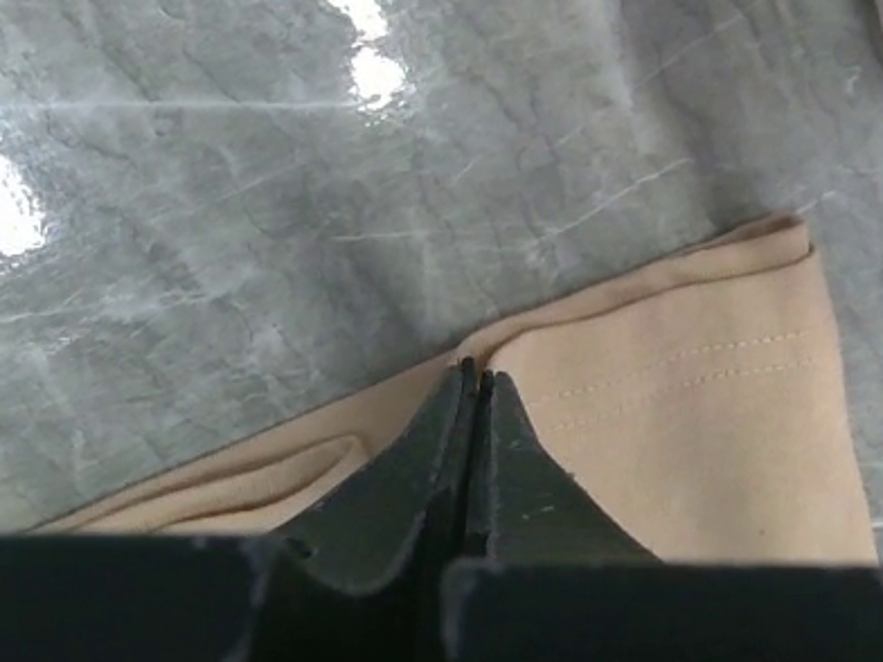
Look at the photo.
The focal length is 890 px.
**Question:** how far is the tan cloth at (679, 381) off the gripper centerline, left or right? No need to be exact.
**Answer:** Right 39 millimetres.

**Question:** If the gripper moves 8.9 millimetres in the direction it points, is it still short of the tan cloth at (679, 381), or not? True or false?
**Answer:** True.

